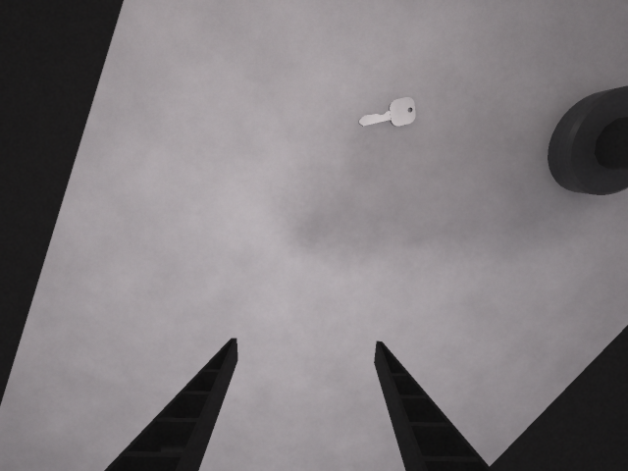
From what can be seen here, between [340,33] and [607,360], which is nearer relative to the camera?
[340,33]

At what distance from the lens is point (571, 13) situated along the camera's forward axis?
0.724 feet

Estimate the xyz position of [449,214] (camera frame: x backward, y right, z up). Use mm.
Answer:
(-265, 133, 21)

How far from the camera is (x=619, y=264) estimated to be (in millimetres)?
287

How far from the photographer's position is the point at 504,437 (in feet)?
1.16

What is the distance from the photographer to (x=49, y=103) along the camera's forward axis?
0.93 meters

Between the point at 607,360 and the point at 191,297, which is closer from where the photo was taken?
the point at 191,297

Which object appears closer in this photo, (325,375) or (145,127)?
(145,127)

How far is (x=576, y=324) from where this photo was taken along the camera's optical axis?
30.6 cm

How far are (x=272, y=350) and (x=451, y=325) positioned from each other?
202 mm

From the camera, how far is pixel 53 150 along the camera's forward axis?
97.3cm

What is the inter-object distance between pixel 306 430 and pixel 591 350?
0.35 meters

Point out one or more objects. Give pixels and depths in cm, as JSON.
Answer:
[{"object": "key", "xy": [393, 114], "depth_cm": 23.4}]

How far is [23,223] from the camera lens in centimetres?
104.3

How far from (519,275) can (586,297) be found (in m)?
0.09

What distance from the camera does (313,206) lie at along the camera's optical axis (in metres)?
0.26

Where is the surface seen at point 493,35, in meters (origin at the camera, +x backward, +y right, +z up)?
(-0.223, 0.148, 0.165)

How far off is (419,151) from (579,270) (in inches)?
8.69
